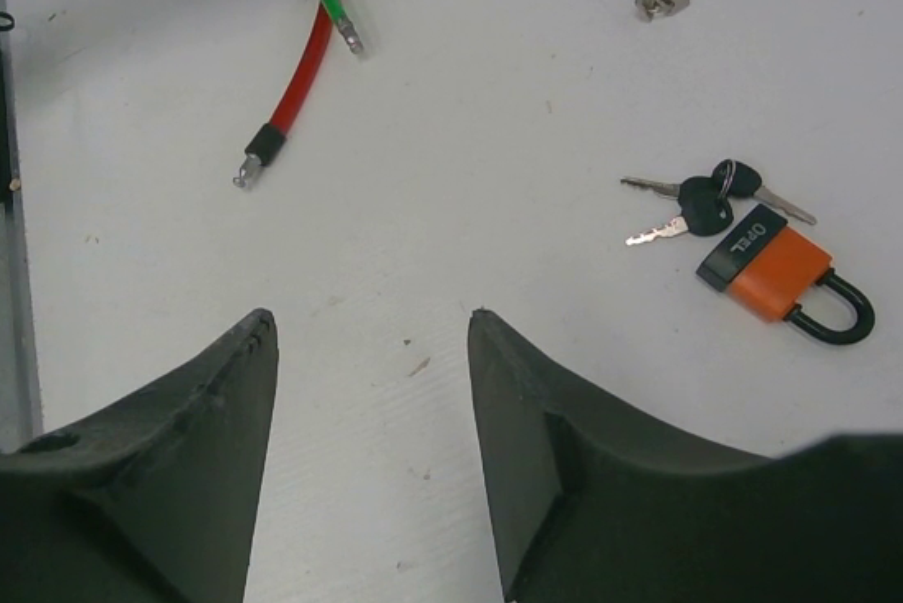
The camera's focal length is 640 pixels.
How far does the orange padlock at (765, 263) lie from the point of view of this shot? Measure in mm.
299
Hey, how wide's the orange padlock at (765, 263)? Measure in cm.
4.1
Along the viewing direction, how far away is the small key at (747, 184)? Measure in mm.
334
